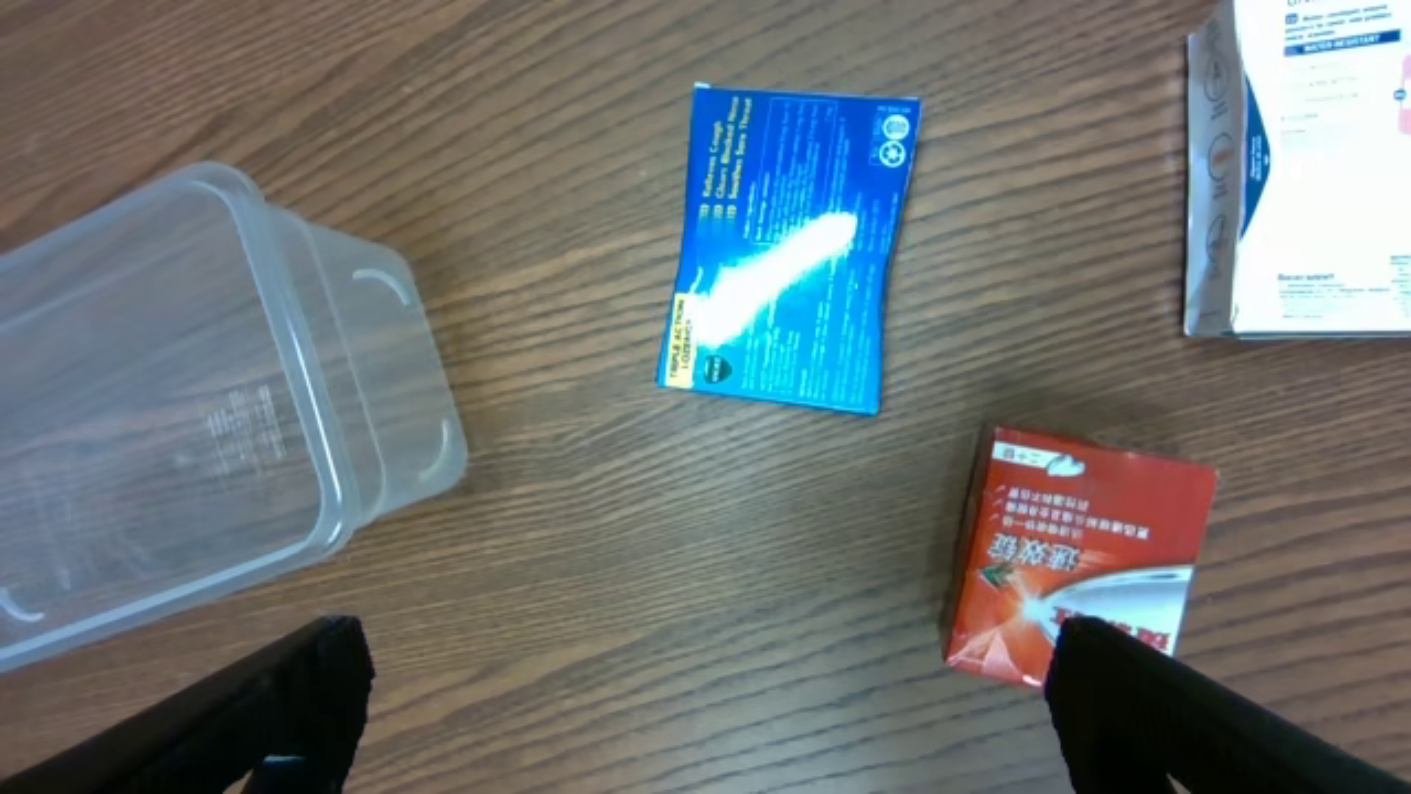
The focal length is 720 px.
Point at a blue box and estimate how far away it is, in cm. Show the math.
Location: (801, 155)
Opposite edges: (768, 401), (808, 95)
Span in pixels = √((808 − 768)² + (401 − 95)²) = 309 px
True span ≈ 11.0 cm
Distance = focal length × true span ÷ span in pixels = 720 × 11.0 ÷ 309 = 25.6 cm
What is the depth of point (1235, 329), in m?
0.219
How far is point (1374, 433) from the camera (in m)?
0.244
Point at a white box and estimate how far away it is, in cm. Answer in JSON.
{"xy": [1301, 62], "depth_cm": 21.6}
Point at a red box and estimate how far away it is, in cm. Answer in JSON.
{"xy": [1085, 517], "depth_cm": 23.6}
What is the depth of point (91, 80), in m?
0.355
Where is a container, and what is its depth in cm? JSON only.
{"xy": [228, 406], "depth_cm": 34.4}
